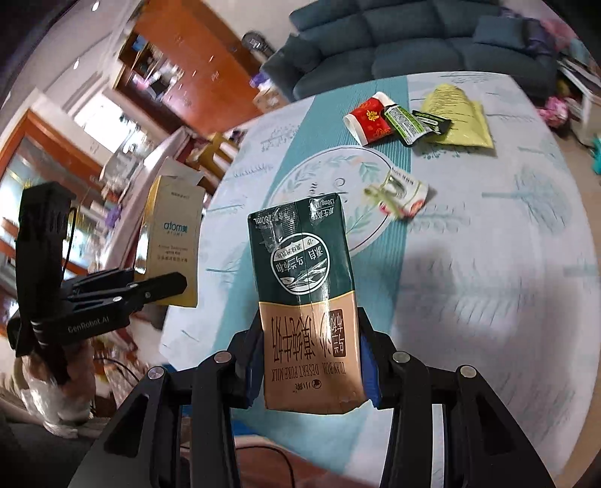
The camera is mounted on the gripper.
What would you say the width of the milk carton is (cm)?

4.5cm

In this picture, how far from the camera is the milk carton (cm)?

10.6cm

